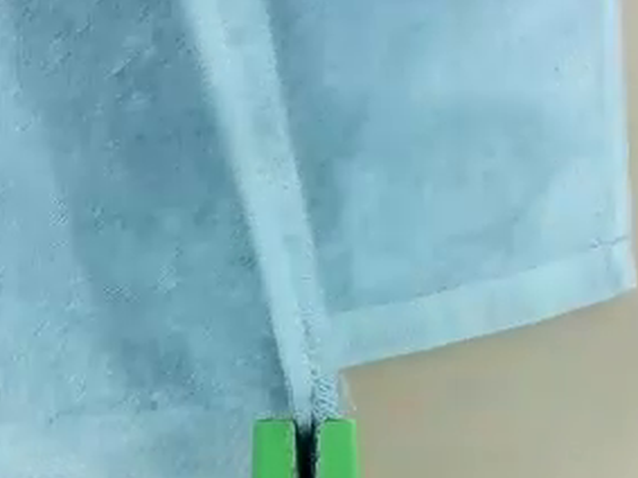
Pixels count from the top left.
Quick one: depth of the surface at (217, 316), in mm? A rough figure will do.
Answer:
201 millimetres.
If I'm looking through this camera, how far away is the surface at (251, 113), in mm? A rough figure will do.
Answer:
196 millimetres.
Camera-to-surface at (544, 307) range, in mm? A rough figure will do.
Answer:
250 millimetres.
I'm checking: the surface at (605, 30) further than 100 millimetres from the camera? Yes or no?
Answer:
Yes.
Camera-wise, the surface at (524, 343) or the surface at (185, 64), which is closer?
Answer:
The surface at (185, 64).
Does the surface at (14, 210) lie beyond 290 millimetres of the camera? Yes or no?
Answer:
No.
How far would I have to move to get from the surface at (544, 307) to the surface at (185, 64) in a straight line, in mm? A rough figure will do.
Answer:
138 millimetres.
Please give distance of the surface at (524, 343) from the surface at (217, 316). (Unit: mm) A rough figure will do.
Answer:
106 millimetres.
